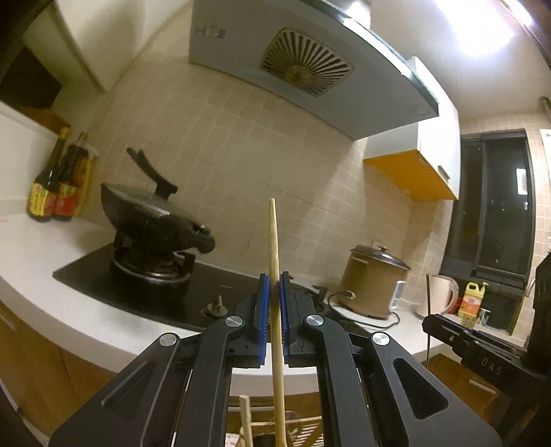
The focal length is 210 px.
Depth comparison of the spot at x=291, y=195 and the spot at x=202, y=350: the farther is the spot at x=291, y=195.
Relative to the camera, the spot at x=441, y=127 sits at a depth of 78.6 cm.
From the lens, the spot at x=317, y=269 is about 96.6 cm away.
From the viewpoint, the spot at x=247, y=124 is farther than the spot at x=169, y=289 by approximately 39.4 cm.
From where the picture was taken, the spot at x=290, y=177 is about 87.4 cm away.
Going straight from the spot at x=441, y=127 to the spot at x=169, y=289 covers 137.1 cm.
